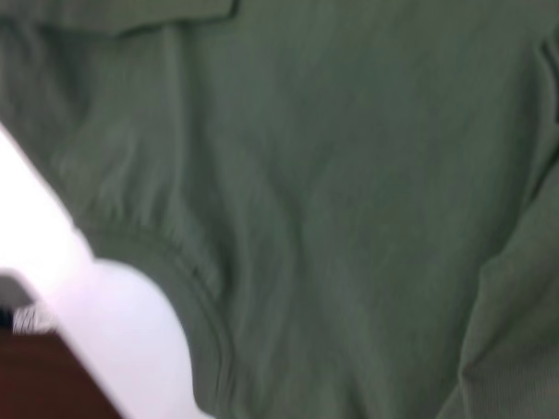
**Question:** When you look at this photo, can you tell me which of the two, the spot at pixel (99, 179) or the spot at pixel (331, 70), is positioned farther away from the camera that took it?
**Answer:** the spot at pixel (99, 179)

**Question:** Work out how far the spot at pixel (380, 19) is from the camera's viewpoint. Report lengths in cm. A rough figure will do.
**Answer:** 27 centimetres

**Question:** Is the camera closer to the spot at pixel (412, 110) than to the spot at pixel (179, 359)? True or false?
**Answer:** true

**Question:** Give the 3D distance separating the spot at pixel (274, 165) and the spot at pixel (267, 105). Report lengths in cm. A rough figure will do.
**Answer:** 4 centimetres

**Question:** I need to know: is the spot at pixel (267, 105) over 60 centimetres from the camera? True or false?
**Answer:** false

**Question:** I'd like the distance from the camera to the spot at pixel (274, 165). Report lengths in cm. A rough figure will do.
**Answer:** 30 centimetres

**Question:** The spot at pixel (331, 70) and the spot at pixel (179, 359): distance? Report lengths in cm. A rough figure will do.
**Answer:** 18 centimetres

